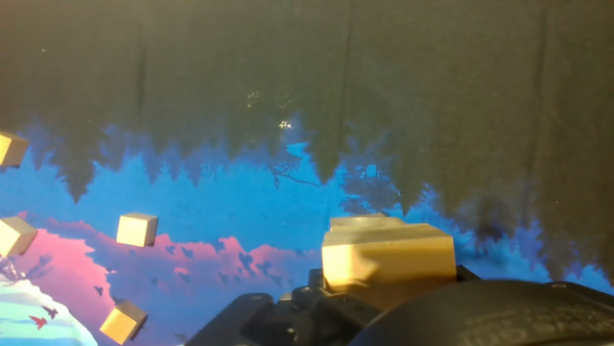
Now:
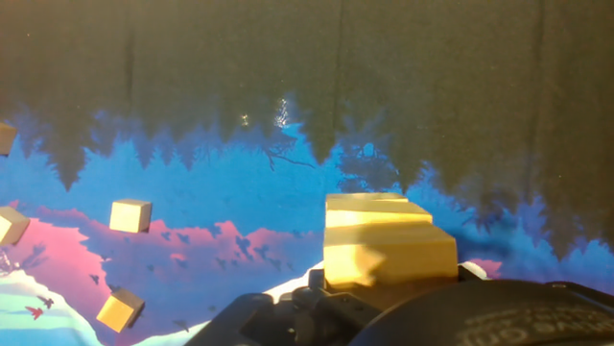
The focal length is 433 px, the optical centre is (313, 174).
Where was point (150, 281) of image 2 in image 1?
[153, 293]
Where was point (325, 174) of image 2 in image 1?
[329, 193]
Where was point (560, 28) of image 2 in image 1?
[560, 58]
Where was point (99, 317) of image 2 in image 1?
[102, 329]
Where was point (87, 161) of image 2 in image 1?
[96, 175]
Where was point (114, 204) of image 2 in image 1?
[122, 218]
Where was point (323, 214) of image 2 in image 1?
[326, 231]
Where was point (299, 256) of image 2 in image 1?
[300, 273]
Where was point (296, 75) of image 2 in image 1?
[303, 96]
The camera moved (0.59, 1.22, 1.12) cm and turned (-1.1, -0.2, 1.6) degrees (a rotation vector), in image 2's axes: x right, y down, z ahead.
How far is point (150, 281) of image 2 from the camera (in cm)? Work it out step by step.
Match in image 1: (153, 293)
Lens distortion: small
With the camera's turn undone = (153, 293) rotated by (1.1, 0.2, -1.6) degrees = (159, 288)
Shift in x = 159 - 150 = 9 px, too small to triangulate
Depth by eye ~ 48.8 cm
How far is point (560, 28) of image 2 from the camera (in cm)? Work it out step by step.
Match in image 1: (560, 58)
Lens distortion: small
With the camera's turn undone = (560, 58) rotated by (1.1, 0.2, -1.6) degrees = (560, 42)
Shift in y = 42 - 28 = 14 px
Pixels from centre = 42 - 174 = -132 px
Depth = (focal length * move down - pixels from centre * move ahead) / shift = (433 * 1.22 - (-132) * 1.12) / 14 = (528.26 - (-147.84)) / 14 = 676.1 / 14 = 48.3 cm
